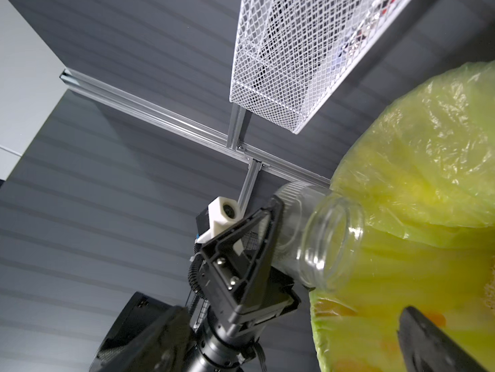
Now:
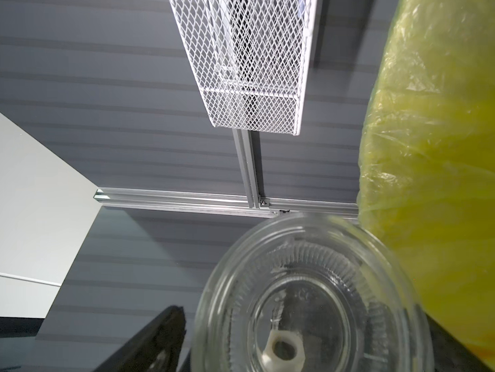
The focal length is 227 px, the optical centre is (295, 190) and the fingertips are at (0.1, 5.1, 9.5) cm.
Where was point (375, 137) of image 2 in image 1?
[347, 171]
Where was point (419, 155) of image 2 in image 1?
[368, 194]
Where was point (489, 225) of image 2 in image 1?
[386, 250]
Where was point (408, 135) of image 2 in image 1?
[367, 180]
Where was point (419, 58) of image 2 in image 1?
[391, 140]
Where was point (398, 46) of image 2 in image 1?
[382, 127]
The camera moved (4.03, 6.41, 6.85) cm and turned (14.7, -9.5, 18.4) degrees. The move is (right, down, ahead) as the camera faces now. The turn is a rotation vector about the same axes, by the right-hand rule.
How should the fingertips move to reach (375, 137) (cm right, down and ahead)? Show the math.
Same point in image 1: (347, 171)
Lens distortion: small
With the camera's turn undone = (347, 171) rotated by (-14.7, 9.5, -18.4) degrees = (388, 207)
Disparity in y = 207 - 137 = 70 px
Pixels from centre = 207 - 190 = 17 px
Depth = (focal length * move down - pixels from centre * move ahead) / disparity = (227 * 6.41 - 17 * 6.85) / 70 = (1455.07 - 116.45) / 70 = 1338.62 / 70 = 19.1 cm
Right of the camera ~ 6.8 cm
Down from the camera ~ -4.2 cm
Offset = (right, down, depth) - fingertips = (6.8, -4.2, 19.1) - (0.1, 5.1, 9.5) = (6.7, -9.3, 9.6) cm
Is that point where the fingertips would close? no
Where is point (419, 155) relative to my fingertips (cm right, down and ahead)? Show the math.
Same point in image 1: (368, 194)
Lens distortion: small
With the camera's turn undone = (368, 194) rotated by (-14.7, 9.5, -18.4) degrees = (421, 223)
Disparity in y = 223 - 155 = 68 px
Pixels from centre = 223 - 190 = 33 px
Depth = (focal length * move down - pixels from centre * move ahead) / disparity = (227 * 6.41 - 33 * 6.85) / 68 = (1455.07 - 226.05) / 68 = 1229.02 / 68 = 18.1 cm
Right of the camera ~ 9.9 cm
Down from the camera ~ -2.6 cm
Offset = (right, down, depth) - fingertips = (9.9, -2.6, 18.1) - (0.1, 5.1, 9.5) = (9.8, -7.7, 8.6) cm
Is that point where the fingertips would close? no
